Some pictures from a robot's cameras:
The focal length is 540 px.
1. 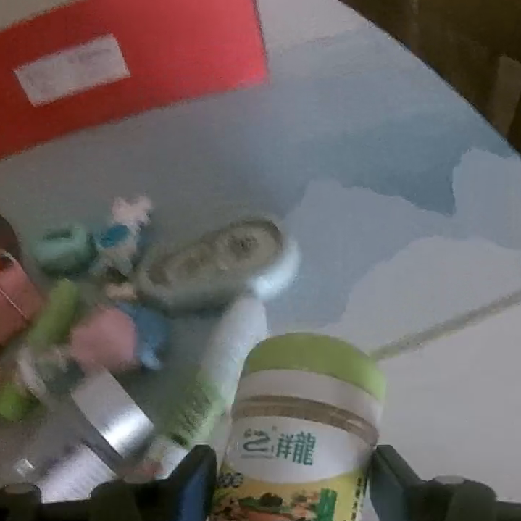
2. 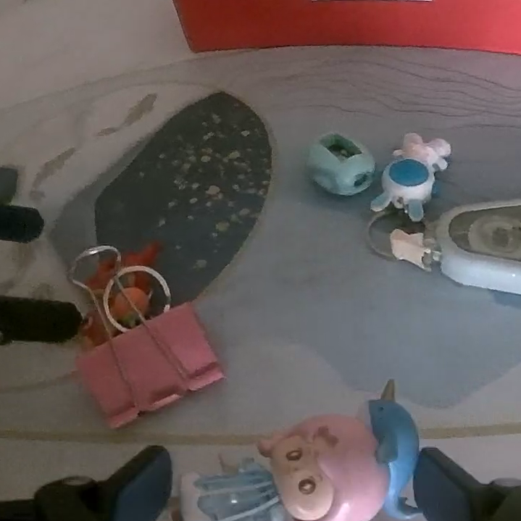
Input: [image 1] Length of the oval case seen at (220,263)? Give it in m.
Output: Around 0.084 m long.
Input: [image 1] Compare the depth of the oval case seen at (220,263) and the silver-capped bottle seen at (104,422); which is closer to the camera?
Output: The silver-capped bottle is closest.
